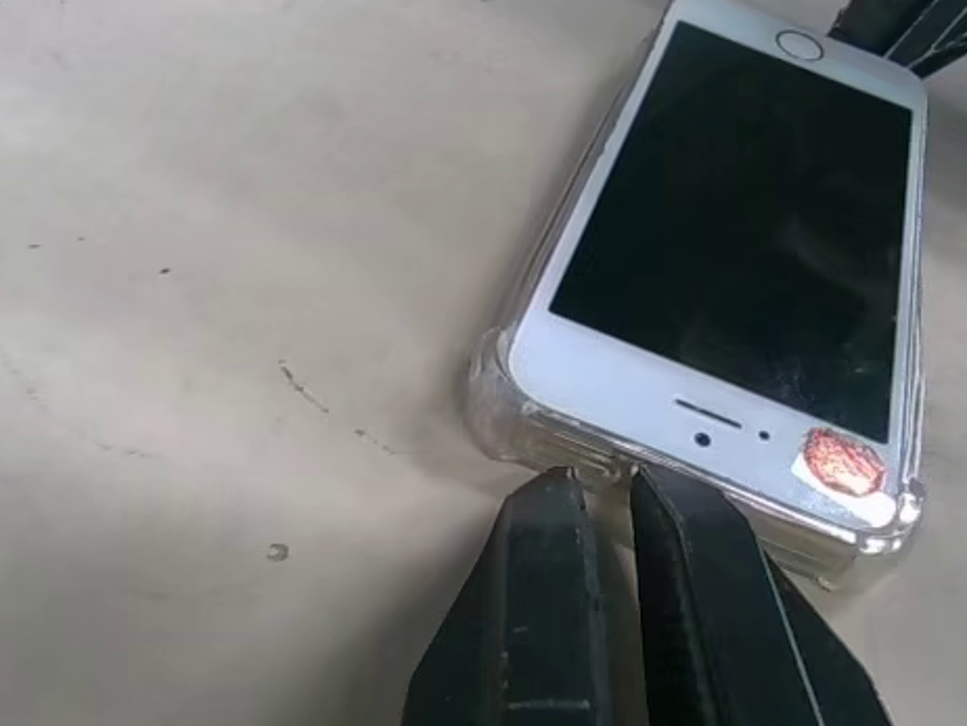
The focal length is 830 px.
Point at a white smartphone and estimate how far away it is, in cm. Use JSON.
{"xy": [723, 316], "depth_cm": 11.9}
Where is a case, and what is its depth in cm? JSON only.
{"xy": [513, 427], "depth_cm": 10.2}
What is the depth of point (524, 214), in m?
0.135
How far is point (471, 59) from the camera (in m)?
0.161
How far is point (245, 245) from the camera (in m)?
0.117
